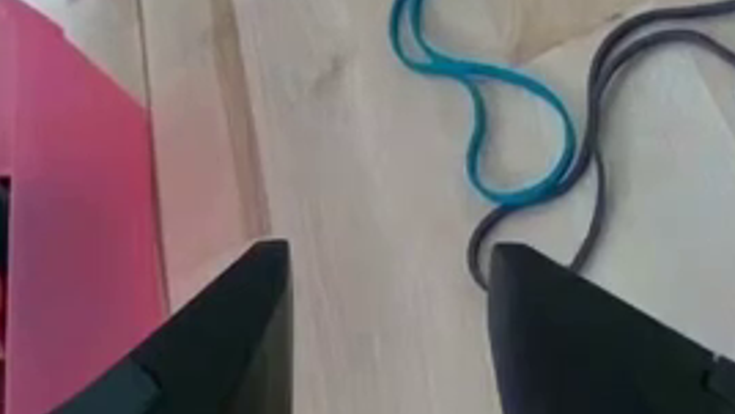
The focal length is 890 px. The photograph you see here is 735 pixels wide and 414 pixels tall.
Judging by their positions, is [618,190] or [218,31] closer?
[618,190]

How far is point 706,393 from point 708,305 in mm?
142

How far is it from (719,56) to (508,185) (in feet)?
0.201

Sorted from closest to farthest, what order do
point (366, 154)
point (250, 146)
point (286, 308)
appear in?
point (286, 308) < point (366, 154) < point (250, 146)

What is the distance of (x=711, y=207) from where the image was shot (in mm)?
211

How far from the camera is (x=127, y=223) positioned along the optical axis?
29.2 cm

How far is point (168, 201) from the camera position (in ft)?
1.008

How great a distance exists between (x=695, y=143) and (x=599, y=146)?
0.023m

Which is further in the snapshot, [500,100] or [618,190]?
[500,100]

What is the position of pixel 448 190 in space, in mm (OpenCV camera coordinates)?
(22, -5, 249)

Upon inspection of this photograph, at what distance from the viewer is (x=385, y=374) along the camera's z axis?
241mm

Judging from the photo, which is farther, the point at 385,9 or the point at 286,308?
the point at 385,9

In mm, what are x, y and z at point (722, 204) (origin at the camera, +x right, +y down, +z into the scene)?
(81, -1, 210)

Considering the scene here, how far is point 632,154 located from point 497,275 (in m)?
0.132

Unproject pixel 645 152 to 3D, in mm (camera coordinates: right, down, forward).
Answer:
(68, -14, 223)

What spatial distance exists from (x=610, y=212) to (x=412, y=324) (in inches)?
2.33

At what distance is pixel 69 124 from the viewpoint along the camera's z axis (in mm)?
278

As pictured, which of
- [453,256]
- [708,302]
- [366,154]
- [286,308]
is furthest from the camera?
[366,154]

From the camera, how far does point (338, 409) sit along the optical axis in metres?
0.245

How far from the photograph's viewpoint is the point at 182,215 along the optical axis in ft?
0.987

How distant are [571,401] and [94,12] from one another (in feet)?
1.093

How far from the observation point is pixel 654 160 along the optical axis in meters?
0.222

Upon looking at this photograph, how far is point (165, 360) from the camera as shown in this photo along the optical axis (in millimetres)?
74
